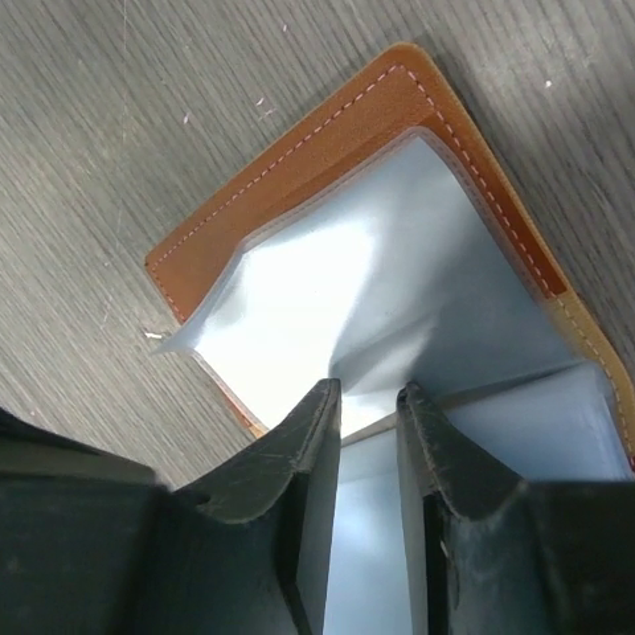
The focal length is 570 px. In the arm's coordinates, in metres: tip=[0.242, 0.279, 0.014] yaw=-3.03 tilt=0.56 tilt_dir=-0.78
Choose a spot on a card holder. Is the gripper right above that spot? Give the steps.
Card holder: at (357, 270)
Spot straight below the gripper: (365, 393)
Error right in the image: about 0.001 m
Error up in the image: about 0.035 m
Image right, in the arm's axes = (cos(yaw), sin(yaw)) = (cos(-3.03), sin(-3.03)) = (-0.994, -0.111)
Image up, in the arm's axes = (-sin(yaw), cos(yaw)) = (0.111, -0.994)
Move = error right * image right + error up * image up = 0.001 * (-0.994, -0.111) + 0.035 * (0.111, -0.994) = (0.003, -0.035) m
Target = tip + move = (0.242, 0.279) + (0.003, -0.035) = (0.245, 0.244) m
Length of the move = sqrt(0.003^2 + (-0.035)^2) = 0.035 m
Lined up (within 0.02 m)? 0.035 >= 0.02, so no
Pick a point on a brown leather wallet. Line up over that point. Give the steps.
Brown leather wallet: at (397, 98)
Spot straight below the gripper: (365, 393)
Error right in the image: about 0.009 m
Error up in the image: about 0.072 m
Image right, in the arm's axes = (cos(yaw), sin(yaw)) = (cos(-3.03), sin(-3.03)) = (-0.994, -0.111)
Image up, in the arm's axes = (-sin(yaw), cos(yaw)) = (0.111, -0.994)
Move = error right * image right + error up * image up = 0.009 * (-0.994, -0.111) + 0.072 * (0.111, -0.994) = (-0.001, -0.073) m
Target = tip + move = (0.242, 0.279) + (-0.001, -0.073) = (0.241, 0.206) m
Length of the move = sqrt((-0.001)^2 + (-0.073)^2) = 0.073 m
Already lined up (within 0.02 m)? 0.073 >= 0.02, so no
